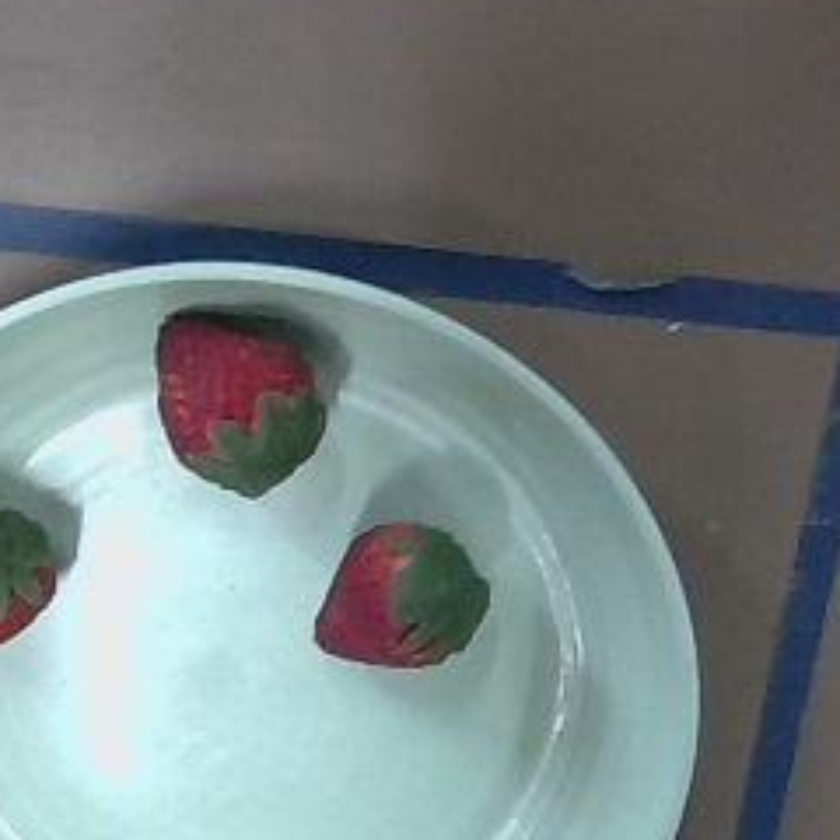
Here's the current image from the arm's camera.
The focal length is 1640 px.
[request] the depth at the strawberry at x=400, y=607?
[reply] 32.6cm
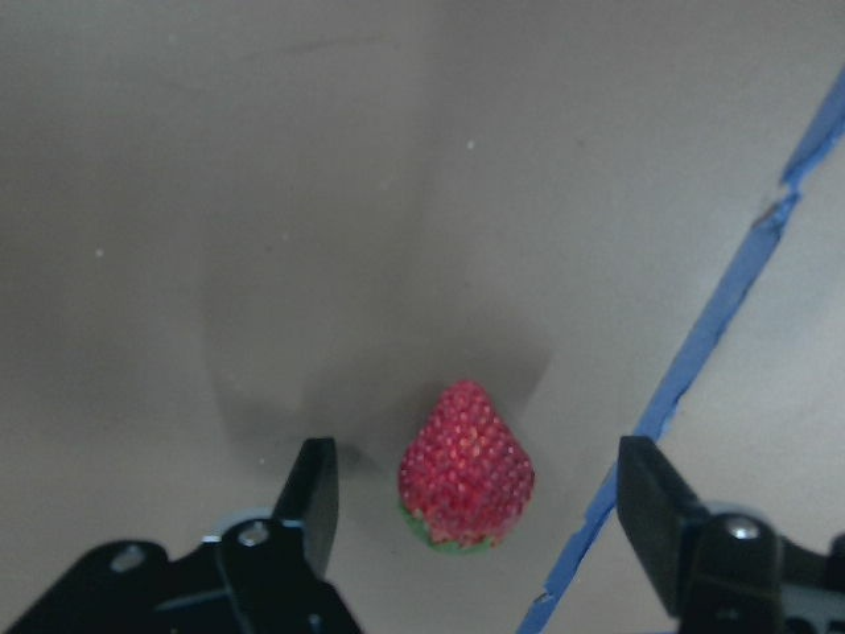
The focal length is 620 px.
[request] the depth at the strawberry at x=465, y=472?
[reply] 13.8cm
